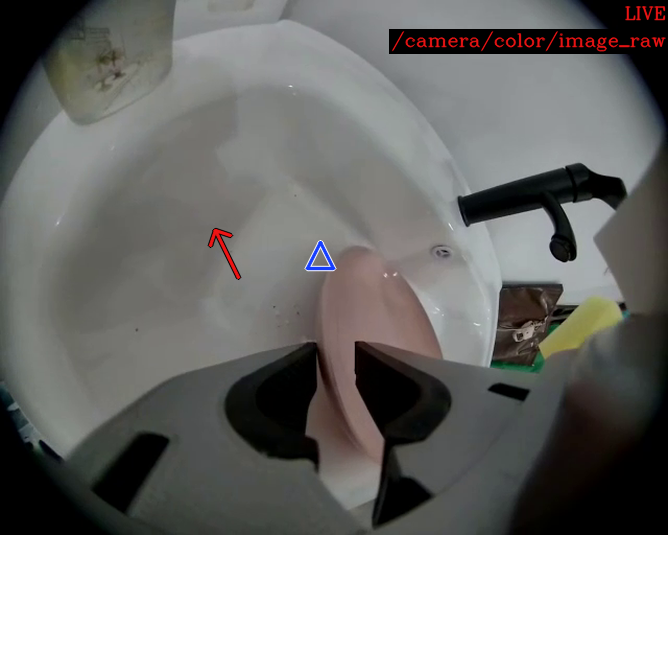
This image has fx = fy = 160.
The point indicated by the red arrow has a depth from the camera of 0.129m.
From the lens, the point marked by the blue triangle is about 0.194m away.
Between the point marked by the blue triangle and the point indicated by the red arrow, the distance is 0.119m.
